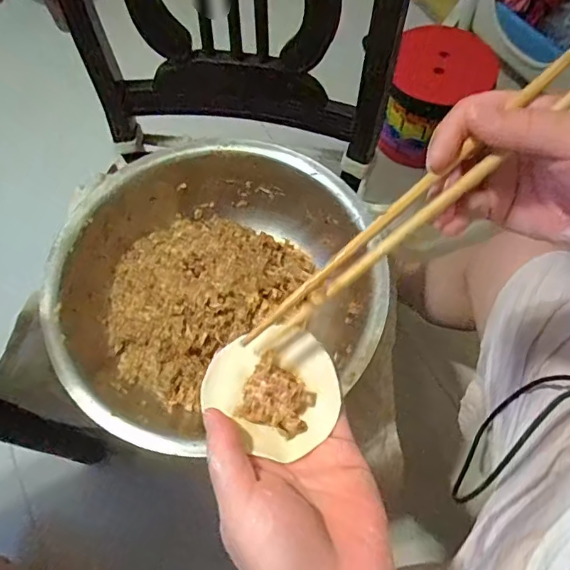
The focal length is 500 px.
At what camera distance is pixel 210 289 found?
1.781 feet

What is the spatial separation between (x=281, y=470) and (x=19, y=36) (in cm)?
178.5

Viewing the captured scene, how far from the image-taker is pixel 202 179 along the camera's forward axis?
0.604 m

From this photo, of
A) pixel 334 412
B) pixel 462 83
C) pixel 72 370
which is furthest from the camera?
pixel 462 83

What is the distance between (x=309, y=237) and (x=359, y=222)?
0.097 meters

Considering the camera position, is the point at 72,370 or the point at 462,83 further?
the point at 462,83

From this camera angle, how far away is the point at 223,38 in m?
0.611

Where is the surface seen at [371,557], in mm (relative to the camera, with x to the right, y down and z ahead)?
(42, 130, 239)

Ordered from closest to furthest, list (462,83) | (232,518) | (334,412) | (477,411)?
(232,518) → (334,412) → (477,411) → (462,83)

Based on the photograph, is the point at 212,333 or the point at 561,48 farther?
the point at 561,48

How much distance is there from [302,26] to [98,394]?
1.486ft

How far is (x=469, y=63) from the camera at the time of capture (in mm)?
1111

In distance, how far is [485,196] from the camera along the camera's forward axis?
30.2 cm

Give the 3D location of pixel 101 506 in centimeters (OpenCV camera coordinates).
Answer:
(-31.4, 37.8, 85.5)

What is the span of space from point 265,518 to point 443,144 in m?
0.207

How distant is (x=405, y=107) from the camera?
1.124 meters

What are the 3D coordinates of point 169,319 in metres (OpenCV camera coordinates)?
(-0.123, 0.036, 0.532)

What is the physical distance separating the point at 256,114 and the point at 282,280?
0.842ft

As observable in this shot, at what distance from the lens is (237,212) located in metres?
0.631

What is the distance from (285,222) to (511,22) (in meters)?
0.979

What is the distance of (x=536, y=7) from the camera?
46.43 inches

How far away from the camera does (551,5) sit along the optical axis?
1.159m

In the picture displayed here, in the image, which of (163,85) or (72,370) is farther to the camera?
(163,85)
